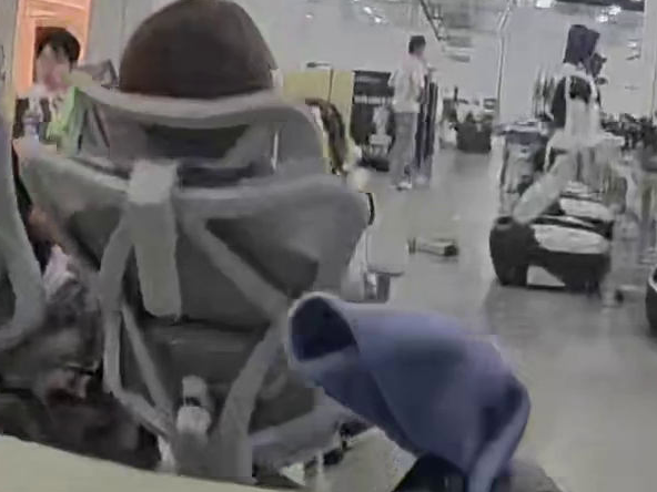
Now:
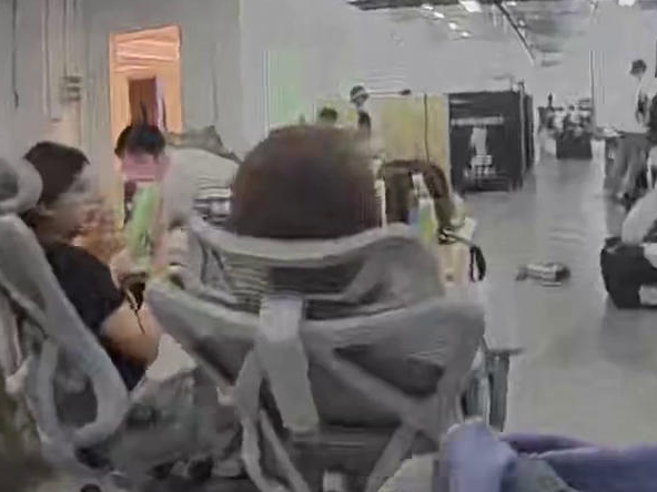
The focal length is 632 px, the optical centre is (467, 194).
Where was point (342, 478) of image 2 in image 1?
[202, 385]
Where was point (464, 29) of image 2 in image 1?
[378, 14]
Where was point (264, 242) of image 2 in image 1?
[147, 98]
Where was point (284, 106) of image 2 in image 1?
hidden
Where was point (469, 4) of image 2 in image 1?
out of view
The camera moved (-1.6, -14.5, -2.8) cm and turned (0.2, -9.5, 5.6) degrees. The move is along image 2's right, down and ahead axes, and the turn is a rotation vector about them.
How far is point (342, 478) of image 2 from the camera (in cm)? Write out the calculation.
Match in image 1: (202, 385)
Lens distortion: too large to triangulate
Depth ≈ 99.5 cm
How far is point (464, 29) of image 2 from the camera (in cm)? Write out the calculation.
Match in image 1: (378, 14)
Lens distortion: too large to triangulate
Depth ≈ 742.0 cm
